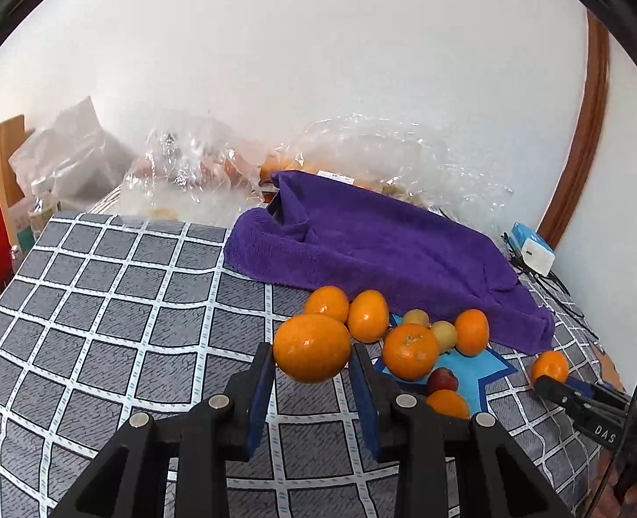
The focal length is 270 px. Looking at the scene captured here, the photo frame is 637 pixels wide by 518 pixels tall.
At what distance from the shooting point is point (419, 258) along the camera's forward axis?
31.6 centimetres

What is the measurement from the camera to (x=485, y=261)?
357mm

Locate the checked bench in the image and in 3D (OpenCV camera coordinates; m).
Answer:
[96,328], at (-0.151, 0.044, 0.134)

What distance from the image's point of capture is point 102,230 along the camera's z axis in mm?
201

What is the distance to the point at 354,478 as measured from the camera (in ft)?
0.35

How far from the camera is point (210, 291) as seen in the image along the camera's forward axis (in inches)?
7.66

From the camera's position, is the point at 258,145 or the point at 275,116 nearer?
the point at 258,145

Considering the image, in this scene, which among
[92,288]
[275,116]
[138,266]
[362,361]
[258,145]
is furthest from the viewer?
[275,116]

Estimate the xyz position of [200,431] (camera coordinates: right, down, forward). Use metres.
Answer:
(-0.032, 0.046, 0.057)

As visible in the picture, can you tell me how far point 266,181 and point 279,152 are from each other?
5.3 cm

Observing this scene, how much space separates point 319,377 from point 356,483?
0.232 feet

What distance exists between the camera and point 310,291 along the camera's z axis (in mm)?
224

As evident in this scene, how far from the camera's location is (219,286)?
20.0 centimetres

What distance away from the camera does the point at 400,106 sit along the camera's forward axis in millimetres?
441

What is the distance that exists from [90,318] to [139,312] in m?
0.04

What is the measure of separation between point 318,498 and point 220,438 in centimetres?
7.9

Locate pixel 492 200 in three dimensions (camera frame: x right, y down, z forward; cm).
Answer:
(35.7, -12.6, 46.4)

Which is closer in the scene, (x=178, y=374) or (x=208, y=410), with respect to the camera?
(x=208, y=410)
